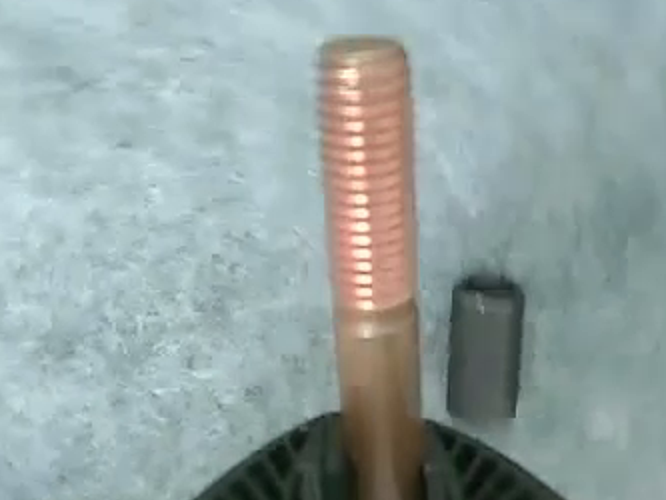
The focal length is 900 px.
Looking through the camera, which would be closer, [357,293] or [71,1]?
[357,293]

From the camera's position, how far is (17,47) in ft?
0.665

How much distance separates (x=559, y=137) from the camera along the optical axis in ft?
0.695

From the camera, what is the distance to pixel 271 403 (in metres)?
0.232

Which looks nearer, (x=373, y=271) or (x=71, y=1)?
(x=373, y=271)

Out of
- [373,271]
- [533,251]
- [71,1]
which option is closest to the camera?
[373,271]

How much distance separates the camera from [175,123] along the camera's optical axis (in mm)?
209

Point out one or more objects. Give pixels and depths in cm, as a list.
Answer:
- copper bolt (367,271): 11.3 cm

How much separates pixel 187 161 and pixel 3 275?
0.050 metres

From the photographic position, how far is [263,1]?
0.658 feet

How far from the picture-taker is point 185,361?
0.745 ft

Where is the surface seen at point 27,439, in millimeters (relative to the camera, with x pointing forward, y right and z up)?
(232, -75, -47)

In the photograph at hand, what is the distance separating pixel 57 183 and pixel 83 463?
0.073 meters

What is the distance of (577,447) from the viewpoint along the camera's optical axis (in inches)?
9.43

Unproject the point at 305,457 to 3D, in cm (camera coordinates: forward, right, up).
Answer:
(11.7, -0.4, -2.7)

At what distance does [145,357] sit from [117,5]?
8.2 cm

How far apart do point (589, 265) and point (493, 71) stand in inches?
2.17

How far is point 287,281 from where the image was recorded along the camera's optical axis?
0.221 meters
